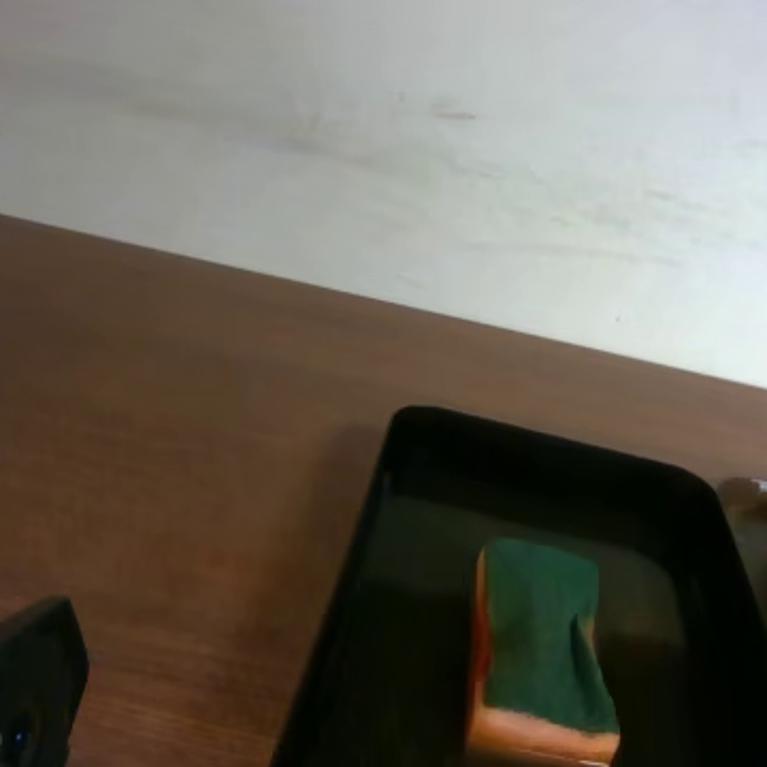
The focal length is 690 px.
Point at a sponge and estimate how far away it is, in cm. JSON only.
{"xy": [544, 653], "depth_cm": 27.9}
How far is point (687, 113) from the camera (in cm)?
53.9
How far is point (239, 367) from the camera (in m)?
0.481
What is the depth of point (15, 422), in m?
0.381
